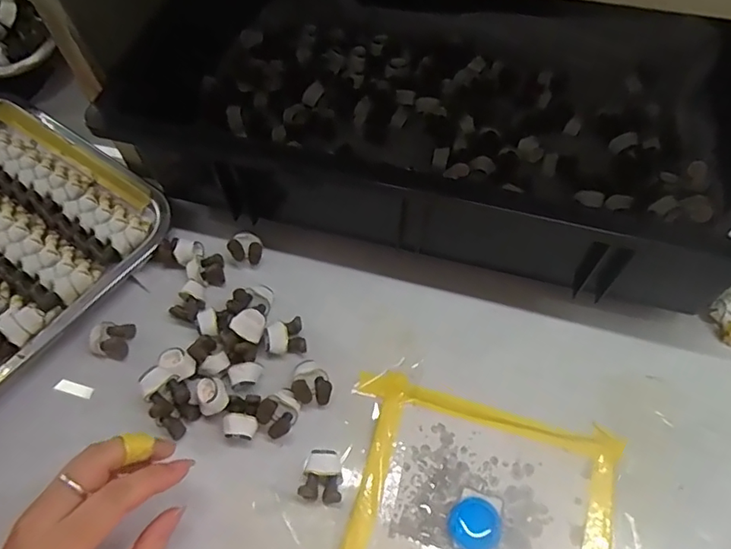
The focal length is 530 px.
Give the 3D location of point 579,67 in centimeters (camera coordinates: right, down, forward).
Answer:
(18.8, -18.2, 46.7)

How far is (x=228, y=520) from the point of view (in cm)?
31.7

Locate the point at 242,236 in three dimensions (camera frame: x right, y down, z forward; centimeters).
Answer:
(-9.4, -2.9, 40.5)

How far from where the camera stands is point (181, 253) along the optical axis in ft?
1.289

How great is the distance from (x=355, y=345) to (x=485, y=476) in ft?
0.390

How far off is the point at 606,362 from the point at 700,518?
104mm

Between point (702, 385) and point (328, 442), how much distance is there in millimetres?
252

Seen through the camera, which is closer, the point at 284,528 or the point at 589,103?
the point at 284,528

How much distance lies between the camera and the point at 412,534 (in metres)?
0.310

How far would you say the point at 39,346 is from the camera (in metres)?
0.357

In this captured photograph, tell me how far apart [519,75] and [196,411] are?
0.381 metres

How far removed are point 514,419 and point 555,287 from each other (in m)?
0.106

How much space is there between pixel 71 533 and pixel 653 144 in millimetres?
461

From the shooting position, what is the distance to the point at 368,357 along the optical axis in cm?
36.8

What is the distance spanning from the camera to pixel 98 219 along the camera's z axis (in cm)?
40.6

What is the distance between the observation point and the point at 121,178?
1.412 feet

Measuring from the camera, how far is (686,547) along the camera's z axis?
12.18 inches

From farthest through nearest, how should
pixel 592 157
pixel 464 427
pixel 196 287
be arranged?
1. pixel 592 157
2. pixel 196 287
3. pixel 464 427

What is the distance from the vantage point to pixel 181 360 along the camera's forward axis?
0.346m

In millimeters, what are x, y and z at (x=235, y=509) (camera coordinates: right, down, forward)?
(-78, 141, 319)

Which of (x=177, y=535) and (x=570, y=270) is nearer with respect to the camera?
(x=177, y=535)

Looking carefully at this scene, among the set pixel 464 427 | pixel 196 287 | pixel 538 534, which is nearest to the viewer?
pixel 538 534

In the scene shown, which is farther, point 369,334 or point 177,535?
point 369,334
